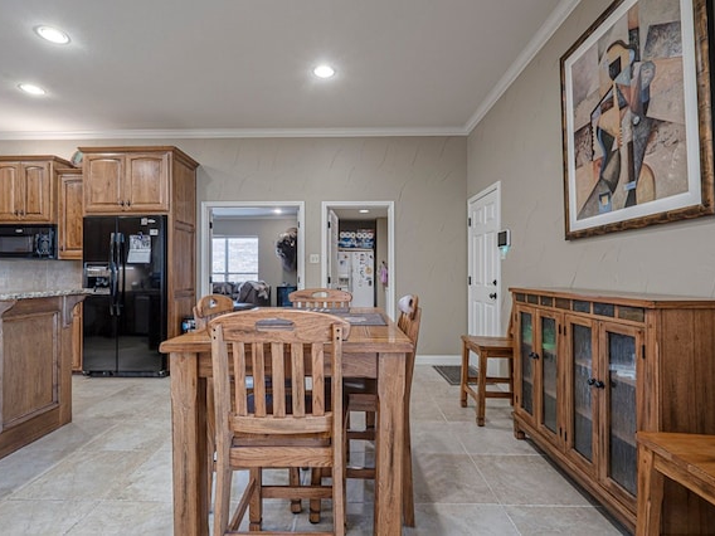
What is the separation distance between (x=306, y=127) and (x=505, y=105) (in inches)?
85.4

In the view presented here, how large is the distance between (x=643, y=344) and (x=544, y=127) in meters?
1.96

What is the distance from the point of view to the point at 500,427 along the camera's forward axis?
2753 mm

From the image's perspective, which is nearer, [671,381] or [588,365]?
[671,381]

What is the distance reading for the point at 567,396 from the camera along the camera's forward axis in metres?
1.96

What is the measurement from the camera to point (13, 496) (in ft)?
6.02

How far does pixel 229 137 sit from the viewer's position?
4556mm

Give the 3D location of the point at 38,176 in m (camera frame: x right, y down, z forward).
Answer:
(-3.46, -0.99, 4.04)

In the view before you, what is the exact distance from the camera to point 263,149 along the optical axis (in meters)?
4.58

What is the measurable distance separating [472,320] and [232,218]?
21.1ft

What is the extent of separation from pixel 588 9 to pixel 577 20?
4.6 inches

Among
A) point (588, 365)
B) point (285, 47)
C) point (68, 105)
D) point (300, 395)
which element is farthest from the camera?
point (68, 105)

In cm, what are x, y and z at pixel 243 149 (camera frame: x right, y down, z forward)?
(-137, -143, 457)

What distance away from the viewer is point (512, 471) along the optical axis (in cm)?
215

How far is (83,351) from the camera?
398cm

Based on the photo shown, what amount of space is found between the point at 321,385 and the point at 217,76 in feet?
10.1

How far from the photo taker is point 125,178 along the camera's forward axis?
3.88 metres

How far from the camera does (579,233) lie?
240 centimetres

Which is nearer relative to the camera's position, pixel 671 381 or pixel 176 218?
pixel 671 381

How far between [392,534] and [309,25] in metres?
2.98

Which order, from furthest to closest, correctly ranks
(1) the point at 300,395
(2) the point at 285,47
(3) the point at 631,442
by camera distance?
(2) the point at 285,47 > (3) the point at 631,442 > (1) the point at 300,395

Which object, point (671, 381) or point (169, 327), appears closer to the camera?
point (671, 381)

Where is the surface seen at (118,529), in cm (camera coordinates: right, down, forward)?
(-102, 112, 161)
